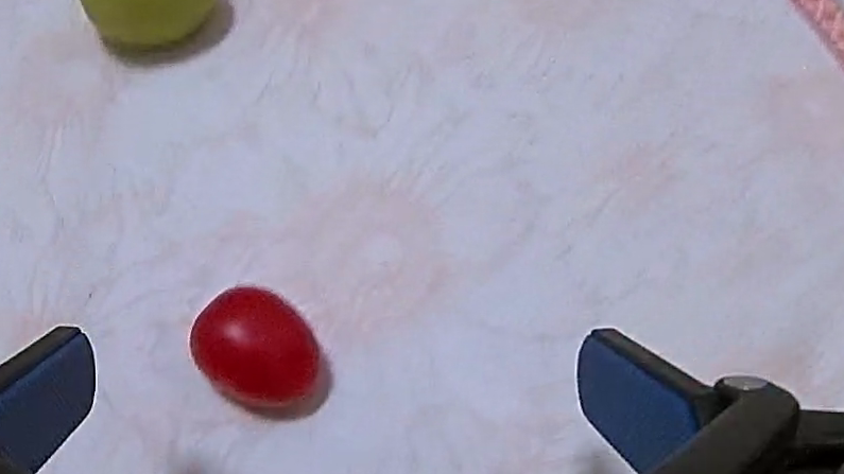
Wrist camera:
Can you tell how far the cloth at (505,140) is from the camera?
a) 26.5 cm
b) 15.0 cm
a

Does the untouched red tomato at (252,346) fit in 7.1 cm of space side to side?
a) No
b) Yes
b

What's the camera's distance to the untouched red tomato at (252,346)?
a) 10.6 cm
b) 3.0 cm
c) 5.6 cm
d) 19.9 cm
d

